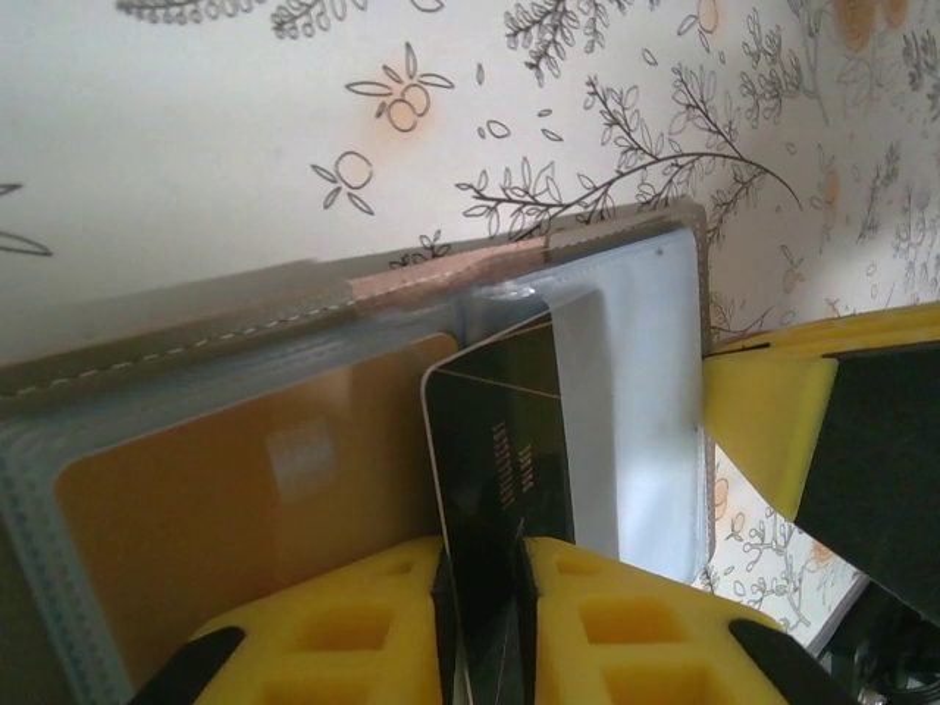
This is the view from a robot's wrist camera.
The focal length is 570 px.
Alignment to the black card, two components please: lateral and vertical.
right: 0.1 cm, up: 2.7 cm

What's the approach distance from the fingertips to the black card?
~0.7 cm

